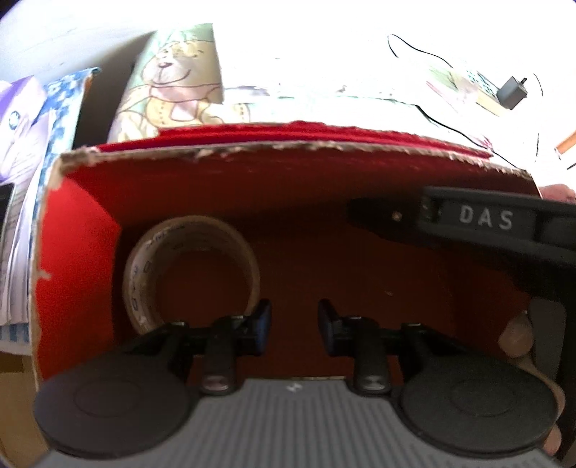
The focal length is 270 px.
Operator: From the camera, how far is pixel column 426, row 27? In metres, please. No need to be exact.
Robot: 0.37m
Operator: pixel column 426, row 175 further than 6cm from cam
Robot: Yes
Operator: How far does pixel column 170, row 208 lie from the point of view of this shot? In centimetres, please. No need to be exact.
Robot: 14cm
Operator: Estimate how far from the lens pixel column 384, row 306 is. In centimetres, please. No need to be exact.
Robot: 21cm
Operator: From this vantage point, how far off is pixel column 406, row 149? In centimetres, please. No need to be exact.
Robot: 11cm
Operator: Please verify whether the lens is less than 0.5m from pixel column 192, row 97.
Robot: Yes
